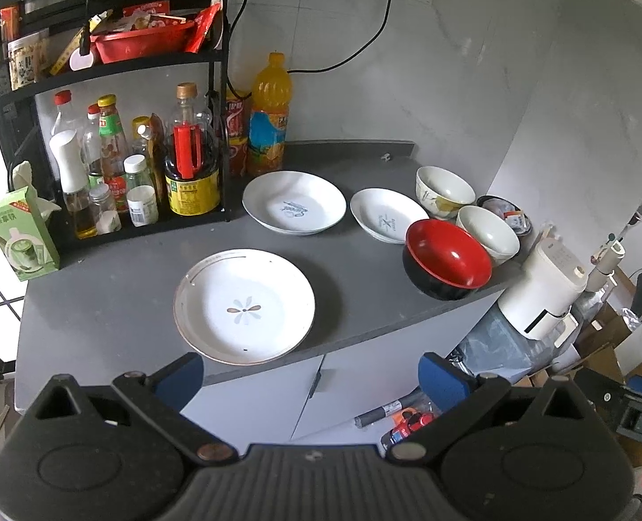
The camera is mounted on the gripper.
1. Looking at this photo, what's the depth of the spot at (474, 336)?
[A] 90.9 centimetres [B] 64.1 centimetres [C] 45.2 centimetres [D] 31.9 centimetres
A
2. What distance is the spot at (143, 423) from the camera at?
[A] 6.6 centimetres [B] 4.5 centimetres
A
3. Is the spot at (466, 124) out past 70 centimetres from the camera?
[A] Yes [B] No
A
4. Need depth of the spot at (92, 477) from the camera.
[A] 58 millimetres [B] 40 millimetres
B
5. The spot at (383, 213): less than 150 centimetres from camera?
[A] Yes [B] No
A
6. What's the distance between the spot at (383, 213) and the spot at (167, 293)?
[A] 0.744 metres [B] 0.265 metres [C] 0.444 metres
C
